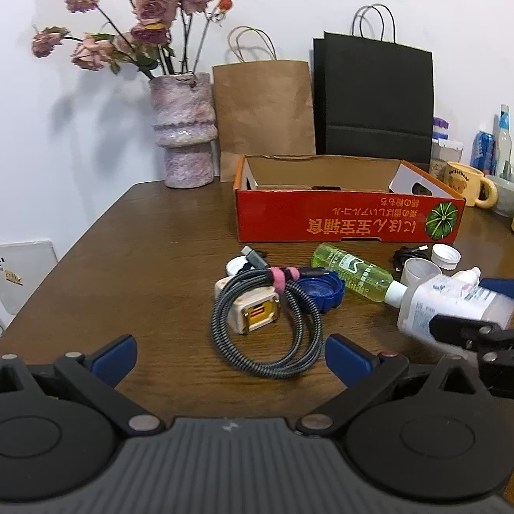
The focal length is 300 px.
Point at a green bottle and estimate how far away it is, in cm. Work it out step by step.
Location: (352, 273)
Endpoints: (351, 290), (366, 261)
Span in the image = sqrt((366 - 351)^2 + (290 - 261)^2) = 33 px
Physical span ≈ 3.2 cm
Distance from the camera = focal length * physical span / span in the image = 300 * 3.2 / 33 = 29.1 cm
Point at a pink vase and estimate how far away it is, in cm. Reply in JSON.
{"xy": [186, 131], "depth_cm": 53.0}
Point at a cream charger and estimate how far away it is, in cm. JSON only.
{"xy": [253, 312], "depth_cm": 24.2}
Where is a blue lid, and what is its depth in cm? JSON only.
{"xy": [324, 293], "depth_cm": 25.2}
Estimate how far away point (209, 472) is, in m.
0.044
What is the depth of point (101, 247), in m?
0.406
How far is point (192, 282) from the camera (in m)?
0.317
